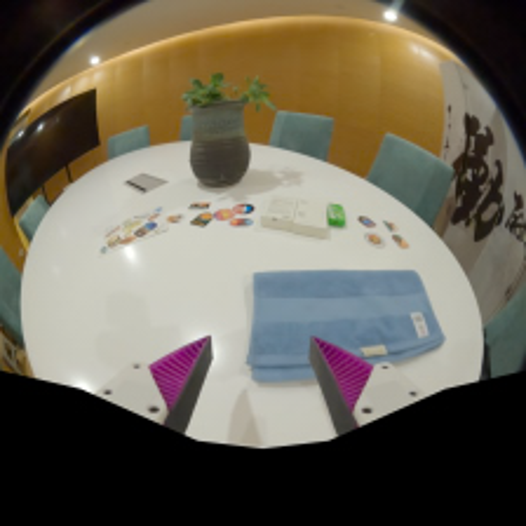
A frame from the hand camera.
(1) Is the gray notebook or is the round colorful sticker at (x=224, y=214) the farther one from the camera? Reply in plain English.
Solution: Given the gray notebook and the round colorful sticker at (x=224, y=214), the farther one from the lens is the gray notebook.
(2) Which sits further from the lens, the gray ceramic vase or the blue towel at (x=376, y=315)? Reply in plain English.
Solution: As for the blue towel at (x=376, y=315) and the gray ceramic vase, the farther away is the gray ceramic vase.
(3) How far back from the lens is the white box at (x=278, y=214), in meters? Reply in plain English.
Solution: The camera is separated from the white box at (x=278, y=214) by 0.458 m.
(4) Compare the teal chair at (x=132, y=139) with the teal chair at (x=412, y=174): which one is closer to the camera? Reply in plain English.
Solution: Measured from the camera, the closer of the teal chair at (x=132, y=139) and the teal chair at (x=412, y=174) is the teal chair at (x=412, y=174).
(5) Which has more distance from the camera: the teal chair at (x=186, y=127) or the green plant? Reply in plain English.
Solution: Ranking the green plant and the teal chair at (x=186, y=127) by depth, the farther comes out as the teal chair.
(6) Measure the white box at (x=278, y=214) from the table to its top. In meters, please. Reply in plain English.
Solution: In this pose, the height of the white box at (x=278, y=214) is 0.031 m.
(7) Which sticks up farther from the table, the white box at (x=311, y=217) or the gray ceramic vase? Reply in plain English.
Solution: The one that's taller is the gray ceramic vase.
